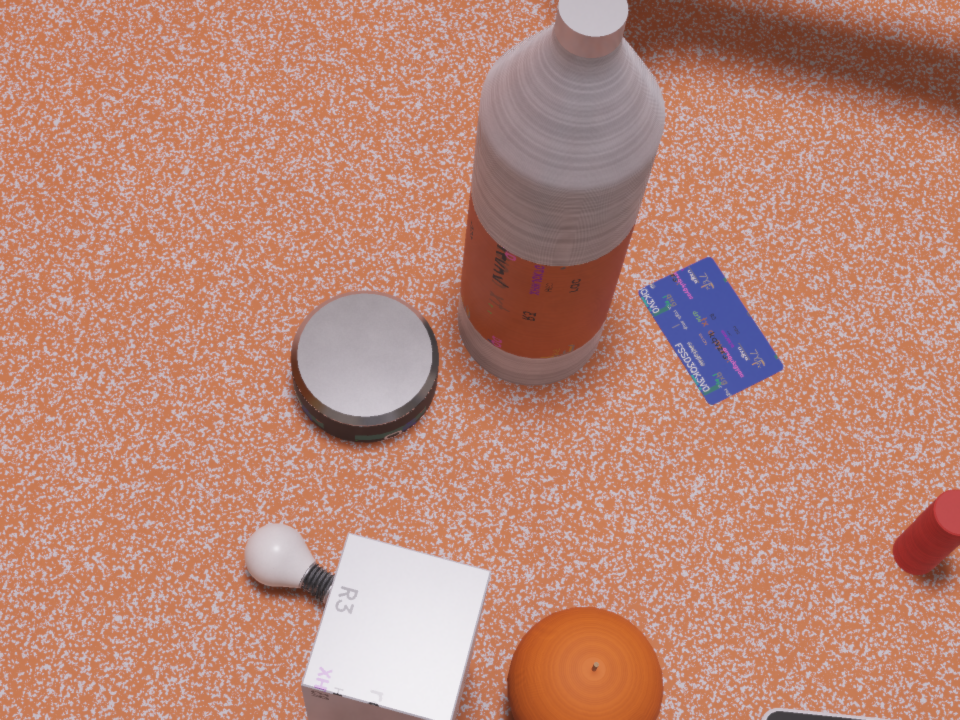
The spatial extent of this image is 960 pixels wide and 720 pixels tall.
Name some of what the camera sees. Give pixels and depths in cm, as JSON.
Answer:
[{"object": "can", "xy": [364, 366], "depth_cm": 90.6}, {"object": "cylinder", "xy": [930, 535], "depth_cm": 85.9}]

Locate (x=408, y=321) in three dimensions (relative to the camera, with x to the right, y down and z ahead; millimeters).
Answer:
(-41, -22, 919)

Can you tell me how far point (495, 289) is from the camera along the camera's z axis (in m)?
0.851

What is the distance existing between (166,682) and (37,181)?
1.068ft

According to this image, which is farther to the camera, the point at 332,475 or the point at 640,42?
the point at 640,42

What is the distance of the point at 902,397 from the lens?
0.956 meters

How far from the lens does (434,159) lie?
100.4 cm

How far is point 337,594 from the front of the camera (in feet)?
2.298

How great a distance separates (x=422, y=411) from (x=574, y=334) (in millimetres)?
102

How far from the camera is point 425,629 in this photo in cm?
69.6

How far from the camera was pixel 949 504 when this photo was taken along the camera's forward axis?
2.785ft

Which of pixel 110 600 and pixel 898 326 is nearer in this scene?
pixel 110 600

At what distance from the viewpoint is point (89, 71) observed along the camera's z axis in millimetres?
1016

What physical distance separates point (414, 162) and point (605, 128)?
0.304 m

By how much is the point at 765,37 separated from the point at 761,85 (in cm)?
3.8

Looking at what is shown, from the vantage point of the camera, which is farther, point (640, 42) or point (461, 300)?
point (640, 42)

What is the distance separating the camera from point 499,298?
2.808 ft

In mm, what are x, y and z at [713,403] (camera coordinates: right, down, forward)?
(139, 26, 947)
